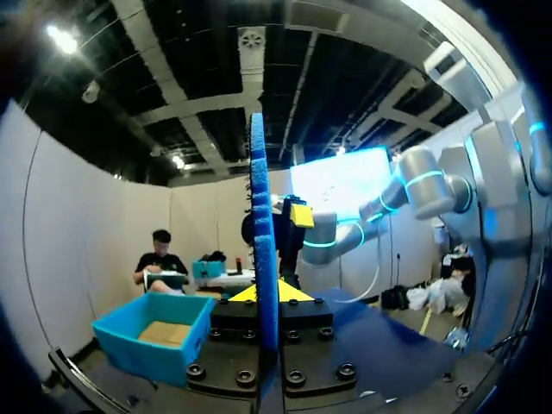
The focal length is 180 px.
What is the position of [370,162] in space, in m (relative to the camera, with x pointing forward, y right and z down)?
(1.491, 0.895, -0.455)

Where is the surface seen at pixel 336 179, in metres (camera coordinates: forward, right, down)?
(1.694, 0.609, -0.308)

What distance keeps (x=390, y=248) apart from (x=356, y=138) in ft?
15.223

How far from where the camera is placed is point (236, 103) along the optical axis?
12.996 feet

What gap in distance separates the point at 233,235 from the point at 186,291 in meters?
0.950

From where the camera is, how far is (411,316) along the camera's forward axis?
137.5 cm

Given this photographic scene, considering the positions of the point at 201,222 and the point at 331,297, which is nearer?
the point at 331,297

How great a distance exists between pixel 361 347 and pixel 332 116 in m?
5.546

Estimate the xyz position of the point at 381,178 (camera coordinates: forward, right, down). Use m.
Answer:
(1.439, 0.976, -0.295)

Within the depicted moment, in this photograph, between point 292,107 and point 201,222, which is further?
point 292,107

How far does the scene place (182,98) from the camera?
3.376 m

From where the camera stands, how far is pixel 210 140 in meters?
5.045

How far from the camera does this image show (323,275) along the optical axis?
2.095 meters

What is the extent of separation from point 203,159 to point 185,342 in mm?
6250

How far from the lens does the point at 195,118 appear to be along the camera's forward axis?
4.106m

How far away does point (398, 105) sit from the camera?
12.883ft

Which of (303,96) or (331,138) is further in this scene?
(331,138)

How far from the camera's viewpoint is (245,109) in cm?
421.1

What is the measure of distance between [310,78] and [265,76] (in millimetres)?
1080

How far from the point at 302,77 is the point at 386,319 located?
460.3 cm

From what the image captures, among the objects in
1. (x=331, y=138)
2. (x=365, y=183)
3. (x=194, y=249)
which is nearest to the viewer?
(x=365, y=183)

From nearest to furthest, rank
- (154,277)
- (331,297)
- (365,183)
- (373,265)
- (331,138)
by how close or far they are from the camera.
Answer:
1. (331,297)
2. (154,277)
3. (365,183)
4. (373,265)
5. (331,138)

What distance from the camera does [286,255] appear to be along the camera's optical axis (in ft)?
1.013
